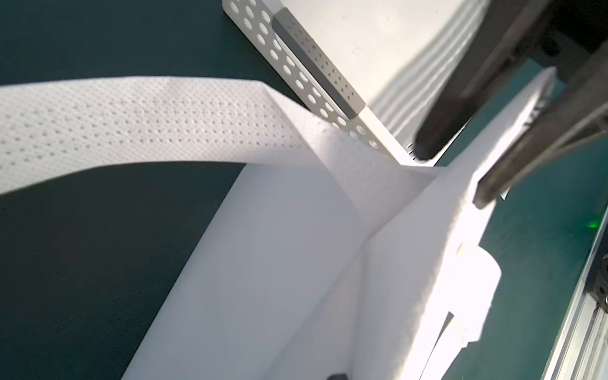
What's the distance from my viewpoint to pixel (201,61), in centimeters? Somewhere near 28.0 centimeters.
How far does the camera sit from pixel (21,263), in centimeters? Looks like 24.0 centimeters.
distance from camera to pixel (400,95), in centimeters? Pixel (400,95) sits about 32.6 centimeters away.
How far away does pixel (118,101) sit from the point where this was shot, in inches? That's 4.4 inches.
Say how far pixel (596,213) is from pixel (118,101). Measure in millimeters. approx 535 millimeters
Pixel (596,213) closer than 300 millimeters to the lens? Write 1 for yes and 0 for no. 0
